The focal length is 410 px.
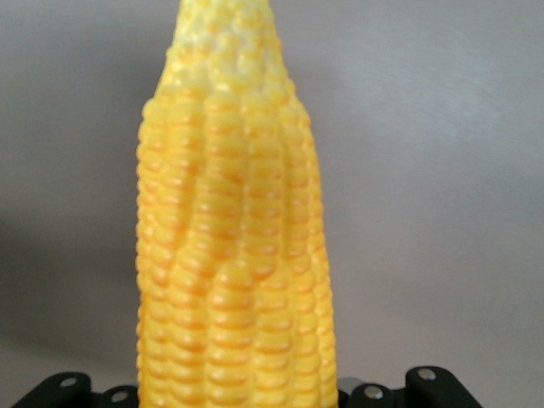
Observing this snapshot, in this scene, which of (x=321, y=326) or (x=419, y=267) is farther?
(x=419, y=267)

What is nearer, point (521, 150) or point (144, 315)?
point (144, 315)

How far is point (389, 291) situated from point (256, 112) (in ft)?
0.82

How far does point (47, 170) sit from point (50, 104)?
4.8cm

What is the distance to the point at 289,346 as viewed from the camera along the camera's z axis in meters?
0.09

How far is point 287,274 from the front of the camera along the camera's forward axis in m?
0.09

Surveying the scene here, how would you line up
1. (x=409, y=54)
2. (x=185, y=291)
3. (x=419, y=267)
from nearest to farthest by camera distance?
1. (x=185, y=291)
2. (x=409, y=54)
3. (x=419, y=267)

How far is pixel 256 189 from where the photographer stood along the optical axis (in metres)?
0.09

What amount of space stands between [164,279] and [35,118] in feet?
0.85

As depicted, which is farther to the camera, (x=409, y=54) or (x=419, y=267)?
(x=419, y=267)

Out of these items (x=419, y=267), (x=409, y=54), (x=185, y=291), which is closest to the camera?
(x=185, y=291)

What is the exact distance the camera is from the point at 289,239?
0.09 m

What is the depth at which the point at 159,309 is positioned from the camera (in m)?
0.09

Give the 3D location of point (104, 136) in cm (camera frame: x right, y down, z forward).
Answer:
(-11.8, -4.8, 29.0)

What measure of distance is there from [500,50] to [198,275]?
10.15 inches

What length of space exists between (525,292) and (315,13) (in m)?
0.25

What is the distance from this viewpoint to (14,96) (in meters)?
0.29

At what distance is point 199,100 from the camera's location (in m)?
0.09

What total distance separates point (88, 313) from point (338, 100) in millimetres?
258

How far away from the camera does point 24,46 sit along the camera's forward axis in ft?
0.91

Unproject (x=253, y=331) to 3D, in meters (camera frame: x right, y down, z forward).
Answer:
(-0.004, 0.028, 0.088)

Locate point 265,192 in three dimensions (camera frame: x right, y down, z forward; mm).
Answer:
(-1, -3, 89)

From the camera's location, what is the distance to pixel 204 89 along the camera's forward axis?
0.09m
